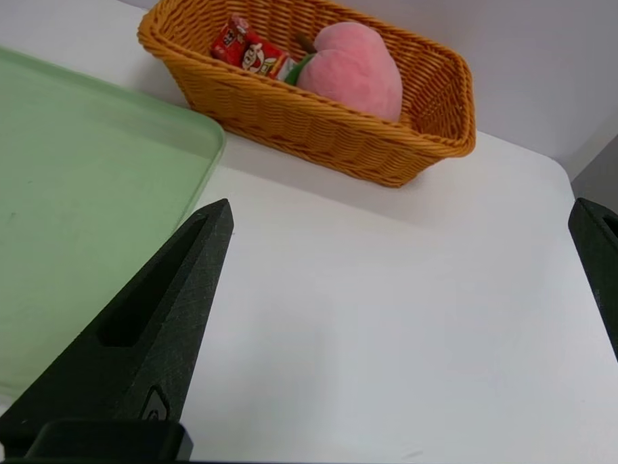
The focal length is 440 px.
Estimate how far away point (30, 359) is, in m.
0.251
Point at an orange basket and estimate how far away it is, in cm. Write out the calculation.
Location: (380, 150)
Endpoints: (147, 14), (475, 142)
Size in the image = √((475 − 147)² + (142 − 14)²) = 352 px
True size ≈ 29.0 cm
Distance = focal length × true size / size in the image = 440 × 29.0 / 352 = 36.2 cm
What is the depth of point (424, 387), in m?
0.319
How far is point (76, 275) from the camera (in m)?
0.289
